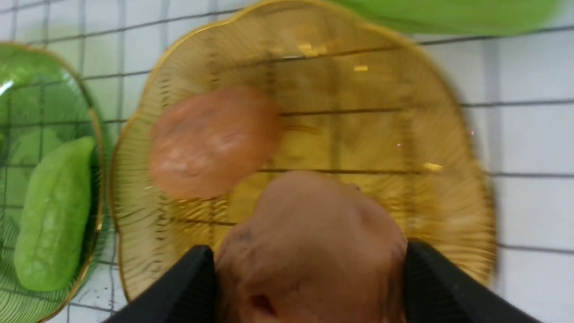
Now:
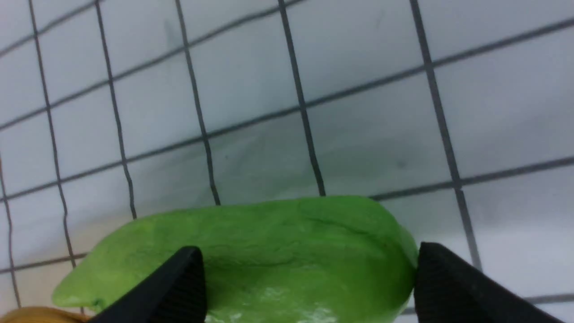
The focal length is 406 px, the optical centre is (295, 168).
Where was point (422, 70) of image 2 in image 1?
out of view
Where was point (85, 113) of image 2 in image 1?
out of view
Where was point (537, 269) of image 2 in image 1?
out of view
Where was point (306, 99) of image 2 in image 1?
out of view
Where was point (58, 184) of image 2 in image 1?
out of view
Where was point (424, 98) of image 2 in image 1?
out of view
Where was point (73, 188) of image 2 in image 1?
out of view
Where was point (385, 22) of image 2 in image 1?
out of view
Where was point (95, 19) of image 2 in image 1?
out of view
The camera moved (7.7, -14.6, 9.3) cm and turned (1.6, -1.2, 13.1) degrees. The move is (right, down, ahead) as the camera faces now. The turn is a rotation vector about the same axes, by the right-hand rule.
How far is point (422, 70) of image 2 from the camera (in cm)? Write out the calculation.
Match in image 1: out of view, so can't triangulate
Depth by eye ≈ 13.5 cm
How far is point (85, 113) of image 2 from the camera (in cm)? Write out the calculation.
Match in image 1: out of view, so can't triangulate
Depth by eye ≈ 19.8 cm
